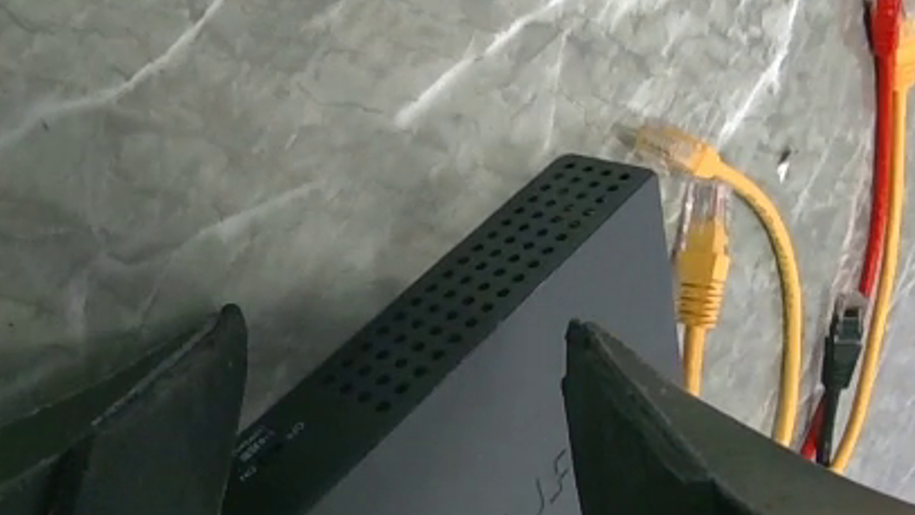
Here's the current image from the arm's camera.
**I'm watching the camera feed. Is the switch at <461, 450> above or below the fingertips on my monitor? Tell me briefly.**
The switch at <461, 450> appears below the fingertips in the camera image.

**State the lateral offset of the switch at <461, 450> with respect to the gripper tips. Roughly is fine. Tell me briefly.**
Best guess: 1 centimeter right.

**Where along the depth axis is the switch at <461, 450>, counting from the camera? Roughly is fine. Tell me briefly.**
Looks like 17 centimeters.

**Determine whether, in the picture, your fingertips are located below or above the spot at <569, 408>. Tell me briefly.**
The fingertips appear above the spot at <569, 408> in the picture.

